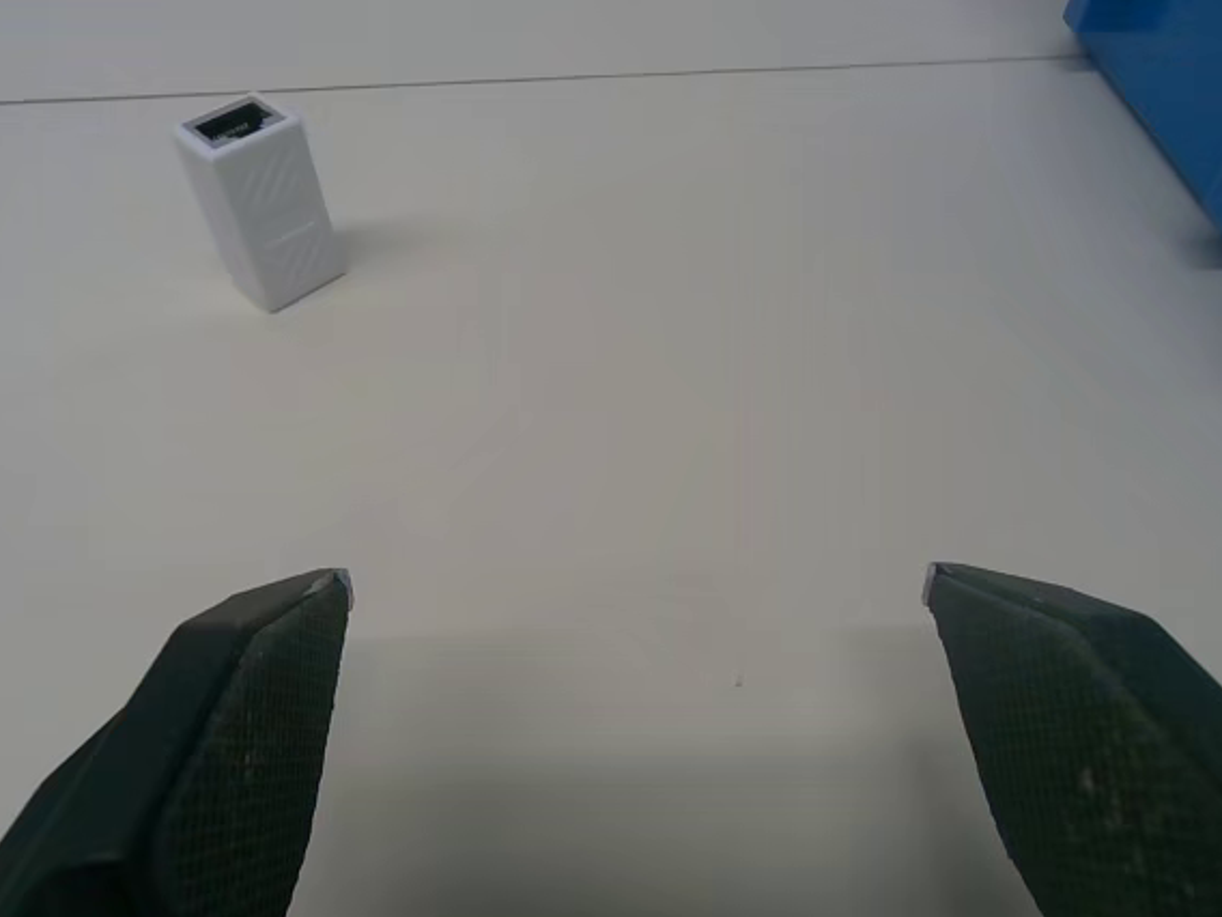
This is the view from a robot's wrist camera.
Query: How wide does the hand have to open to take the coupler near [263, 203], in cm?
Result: 2.5 cm.
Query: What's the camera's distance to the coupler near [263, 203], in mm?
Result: 167 mm.
